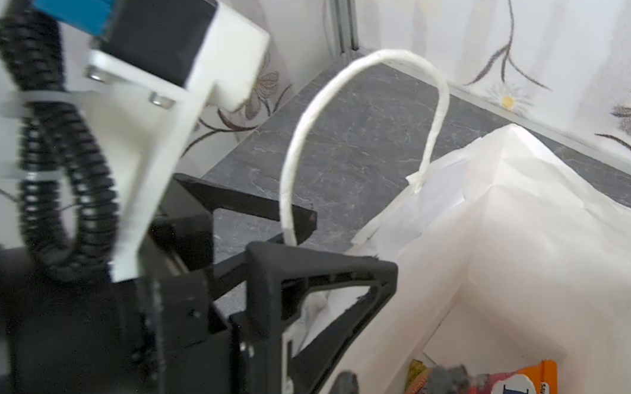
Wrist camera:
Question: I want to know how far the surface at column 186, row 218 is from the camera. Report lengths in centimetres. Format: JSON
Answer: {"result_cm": 16.1}

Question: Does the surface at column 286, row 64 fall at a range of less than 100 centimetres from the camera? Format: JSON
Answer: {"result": true}

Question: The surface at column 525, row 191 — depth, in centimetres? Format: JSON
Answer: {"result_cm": 24.4}

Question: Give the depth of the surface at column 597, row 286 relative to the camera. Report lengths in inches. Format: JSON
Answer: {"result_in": 9.7}

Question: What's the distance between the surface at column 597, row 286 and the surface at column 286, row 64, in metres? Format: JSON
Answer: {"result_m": 0.560}

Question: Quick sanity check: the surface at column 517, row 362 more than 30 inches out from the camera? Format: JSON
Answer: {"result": false}

